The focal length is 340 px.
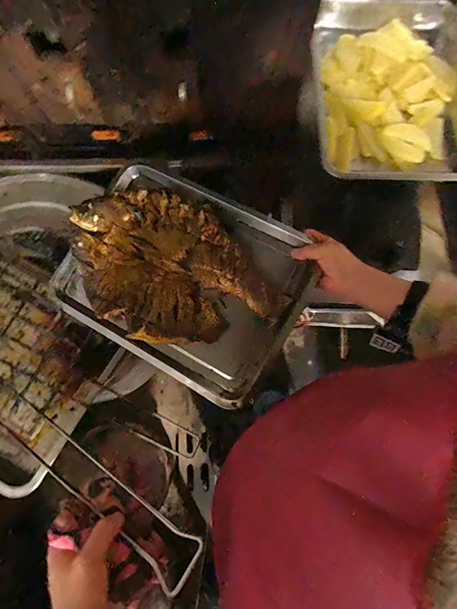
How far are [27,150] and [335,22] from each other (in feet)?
2.291

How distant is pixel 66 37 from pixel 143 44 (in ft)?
0.421

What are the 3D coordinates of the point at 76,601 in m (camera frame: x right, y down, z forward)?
(-0.145, 0.282, 0.321)

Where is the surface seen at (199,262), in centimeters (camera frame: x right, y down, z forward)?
(-4.6, -6.7, 53.8)

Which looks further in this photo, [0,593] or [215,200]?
[0,593]

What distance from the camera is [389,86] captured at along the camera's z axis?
0.609m

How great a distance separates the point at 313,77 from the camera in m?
0.596

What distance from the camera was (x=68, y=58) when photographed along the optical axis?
586 mm

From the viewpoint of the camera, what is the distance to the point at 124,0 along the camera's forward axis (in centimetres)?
56.1

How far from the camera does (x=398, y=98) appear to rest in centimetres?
60.3

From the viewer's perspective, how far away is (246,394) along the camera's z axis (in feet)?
1.607

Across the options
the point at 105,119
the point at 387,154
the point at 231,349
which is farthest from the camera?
the point at 105,119

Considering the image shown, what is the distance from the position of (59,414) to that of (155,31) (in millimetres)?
714

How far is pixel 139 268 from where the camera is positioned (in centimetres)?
55.2

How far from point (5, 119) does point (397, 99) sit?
74.9 cm

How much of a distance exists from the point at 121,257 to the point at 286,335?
0.983ft

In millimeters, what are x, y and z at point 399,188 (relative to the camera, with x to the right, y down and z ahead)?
(328, -223, 649)

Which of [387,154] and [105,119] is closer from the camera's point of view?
[387,154]

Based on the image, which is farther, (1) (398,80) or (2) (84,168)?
(2) (84,168)

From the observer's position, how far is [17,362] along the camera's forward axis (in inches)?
24.53

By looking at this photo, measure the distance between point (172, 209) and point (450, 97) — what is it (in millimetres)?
537

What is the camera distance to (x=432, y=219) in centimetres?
69.9

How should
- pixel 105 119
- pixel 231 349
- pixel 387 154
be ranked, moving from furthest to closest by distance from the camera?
pixel 105 119 → pixel 387 154 → pixel 231 349
